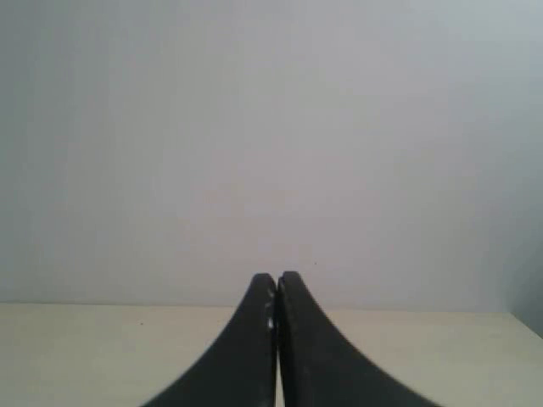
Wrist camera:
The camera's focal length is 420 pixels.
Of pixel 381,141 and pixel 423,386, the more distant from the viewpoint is pixel 381,141.
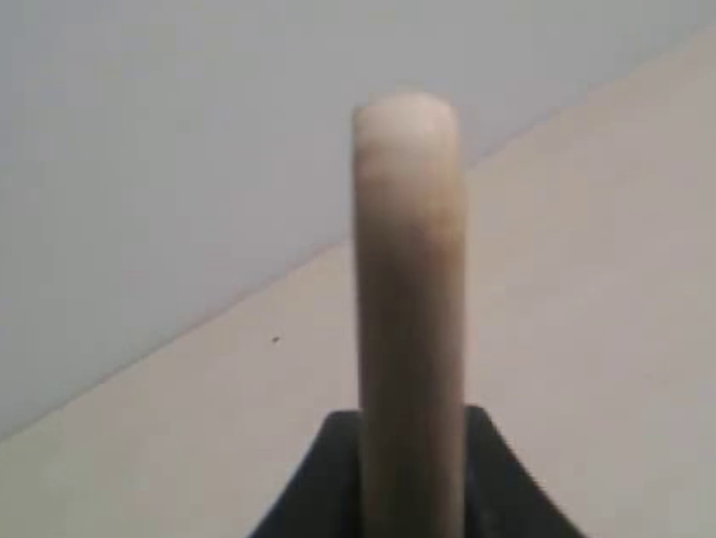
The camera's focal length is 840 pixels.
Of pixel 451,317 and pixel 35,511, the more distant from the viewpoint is pixel 35,511.
